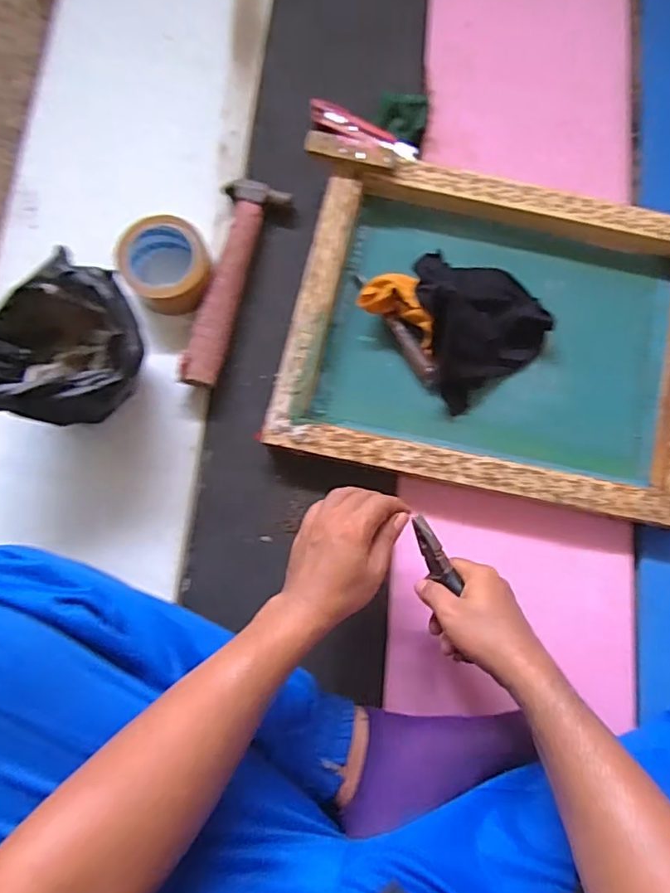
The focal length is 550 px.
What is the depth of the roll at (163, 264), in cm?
63.9
